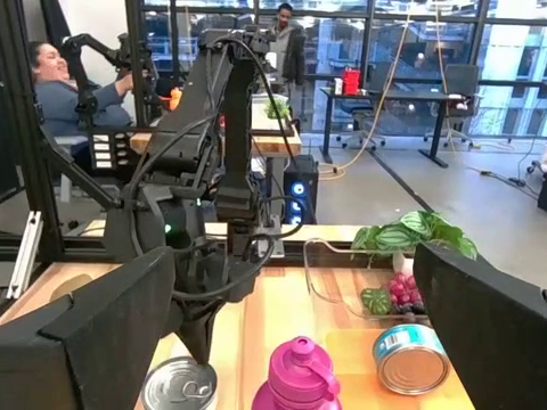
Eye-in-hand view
**How far does the surface at (339, 312) lie from the point of view of this shot? Report lengths in inches.**
23.6

**Check the photo: how much farther is the surface at (246, 96) than the surface at (122, 328)? Report lengths in inches.**
18.8

**Is the surface at (512, 126) at a shallower depth than the surface at (109, 181)?**
No

**Taking the surface at (162, 166) as the reference, how far behind it is the surface at (393, 57) in depth? Report lengths in inches.**
150.5

**How far apart are the surface at (393, 57) and the surface at (109, 181) in real space, point to point? Report lengths in inches.**
141.5

**distance from the surface at (246, 96) to the surface at (162, 166)? Report lengths in inches.**
8.3

